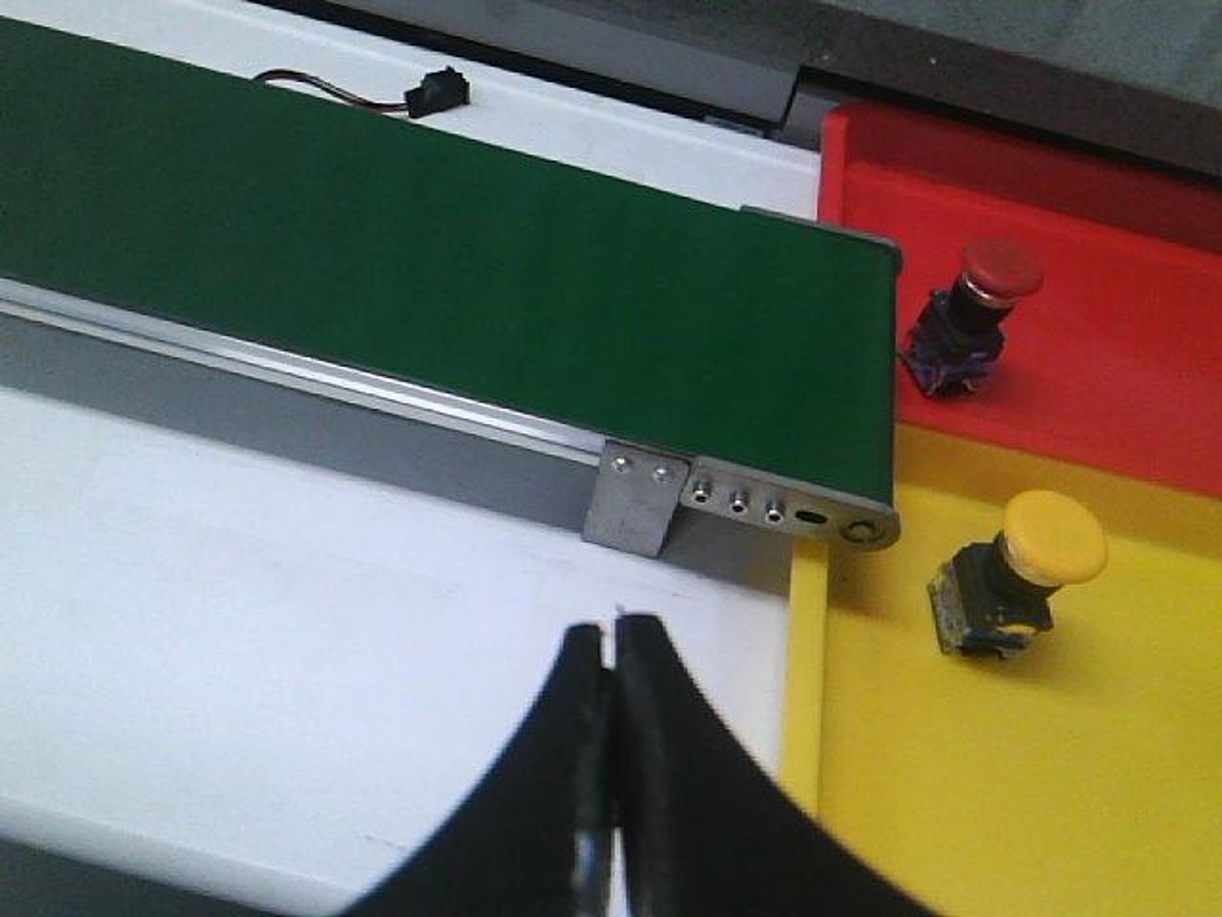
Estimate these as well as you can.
<question>Of the two upright gridlines in a rule-of-thirds overlay, which one, right or left, is closer to the green conveyor at (226, 218)?</question>
<answer>Left</answer>
<question>Suppose the red button at (999, 266) gets carried past the green conveyor at (226, 218) to its far side. Would it go right or left across the image?</question>
<answer>Left</answer>
